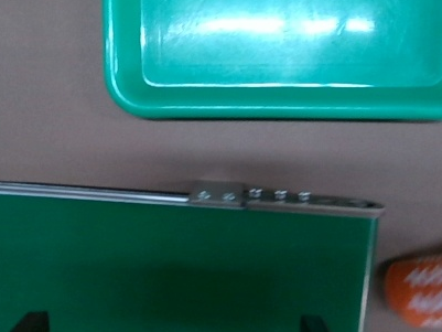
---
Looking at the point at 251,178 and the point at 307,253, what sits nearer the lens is the point at 307,253.
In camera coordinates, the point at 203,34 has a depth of 0.303 m.
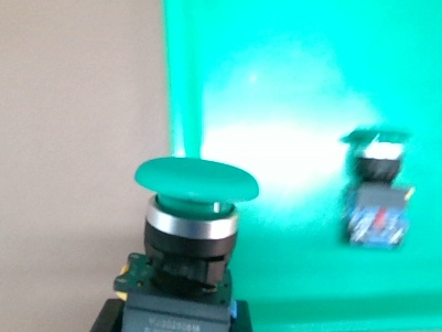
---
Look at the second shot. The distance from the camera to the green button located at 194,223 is 0.124 m.
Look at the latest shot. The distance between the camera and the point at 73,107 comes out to 0.314 m.
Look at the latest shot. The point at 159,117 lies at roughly 0.312 m from the camera.
